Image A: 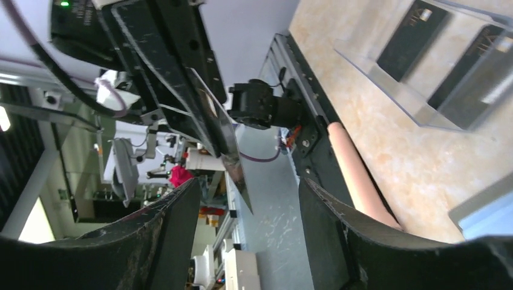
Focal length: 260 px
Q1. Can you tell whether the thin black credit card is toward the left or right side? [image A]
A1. Right

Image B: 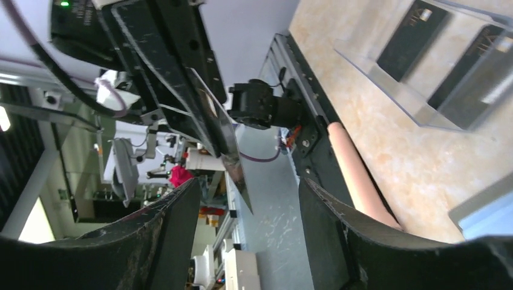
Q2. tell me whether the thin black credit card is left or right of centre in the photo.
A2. Right

